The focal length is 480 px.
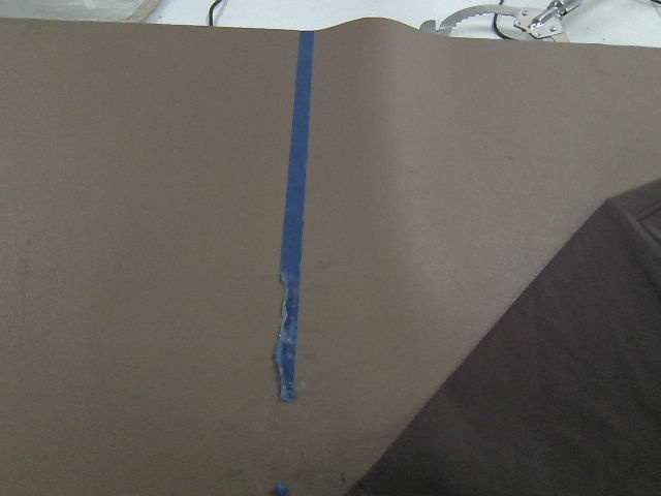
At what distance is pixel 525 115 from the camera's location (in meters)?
0.30

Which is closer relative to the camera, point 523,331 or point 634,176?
point 523,331

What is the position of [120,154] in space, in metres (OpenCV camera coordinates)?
(-0.118, -0.054, 0.269)

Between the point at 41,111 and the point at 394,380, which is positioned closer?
the point at 394,380

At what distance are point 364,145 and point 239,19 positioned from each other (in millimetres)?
340

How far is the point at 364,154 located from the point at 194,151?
9.6cm

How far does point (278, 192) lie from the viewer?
0.26 meters

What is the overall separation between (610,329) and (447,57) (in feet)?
0.67

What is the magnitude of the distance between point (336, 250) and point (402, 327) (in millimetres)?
50

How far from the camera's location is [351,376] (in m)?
0.20

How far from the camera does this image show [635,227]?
9.86 inches

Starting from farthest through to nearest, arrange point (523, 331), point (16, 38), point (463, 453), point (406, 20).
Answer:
point (406, 20)
point (16, 38)
point (523, 331)
point (463, 453)

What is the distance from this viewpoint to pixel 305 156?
27.2 centimetres

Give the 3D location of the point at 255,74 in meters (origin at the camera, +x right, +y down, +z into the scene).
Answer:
(-0.049, -0.114, 0.310)

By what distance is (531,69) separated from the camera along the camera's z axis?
32.3 cm

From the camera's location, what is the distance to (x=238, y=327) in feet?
0.70

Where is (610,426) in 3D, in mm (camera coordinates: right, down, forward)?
(114, 71, 194)

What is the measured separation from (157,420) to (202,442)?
0.02 metres

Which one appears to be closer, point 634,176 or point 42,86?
point 634,176

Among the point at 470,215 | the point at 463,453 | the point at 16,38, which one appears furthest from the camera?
the point at 16,38

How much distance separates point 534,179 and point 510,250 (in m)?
0.05

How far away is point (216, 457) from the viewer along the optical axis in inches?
7.22

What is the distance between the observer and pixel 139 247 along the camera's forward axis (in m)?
0.23
